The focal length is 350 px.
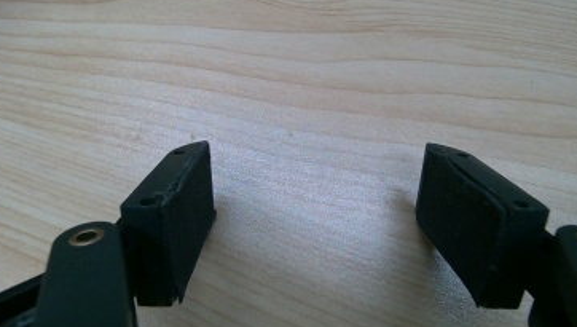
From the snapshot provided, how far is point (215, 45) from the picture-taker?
0.140 metres

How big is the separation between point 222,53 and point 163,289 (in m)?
0.099

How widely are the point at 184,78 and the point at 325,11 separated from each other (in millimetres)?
68

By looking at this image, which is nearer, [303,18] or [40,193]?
[40,193]

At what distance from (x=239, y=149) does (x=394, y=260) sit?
0.060 metres

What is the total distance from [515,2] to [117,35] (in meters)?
0.175

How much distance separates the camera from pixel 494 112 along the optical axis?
0.412ft

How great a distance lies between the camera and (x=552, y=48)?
0.140 metres

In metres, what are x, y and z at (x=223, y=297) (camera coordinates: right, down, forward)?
(-0.018, 0.037, 0.096)

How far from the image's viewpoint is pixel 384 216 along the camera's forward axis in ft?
0.352

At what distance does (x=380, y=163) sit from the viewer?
11.6 cm

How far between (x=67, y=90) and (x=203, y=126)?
56 millimetres

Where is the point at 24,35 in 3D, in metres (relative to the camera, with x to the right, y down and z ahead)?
(-0.110, -0.053, 0.142)

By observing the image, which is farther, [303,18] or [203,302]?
[303,18]

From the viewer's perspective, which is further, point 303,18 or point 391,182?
point 303,18

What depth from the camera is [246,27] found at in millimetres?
144

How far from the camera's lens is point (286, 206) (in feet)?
0.356

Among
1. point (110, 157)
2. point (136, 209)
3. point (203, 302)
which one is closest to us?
point (136, 209)

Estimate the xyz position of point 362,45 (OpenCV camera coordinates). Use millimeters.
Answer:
(30, -48, 140)

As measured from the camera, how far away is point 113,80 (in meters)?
0.131

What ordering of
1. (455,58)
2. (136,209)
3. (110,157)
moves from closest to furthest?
(136,209) < (110,157) < (455,58)

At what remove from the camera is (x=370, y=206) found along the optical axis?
0.357ft

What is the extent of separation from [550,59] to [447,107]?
0.053 meters
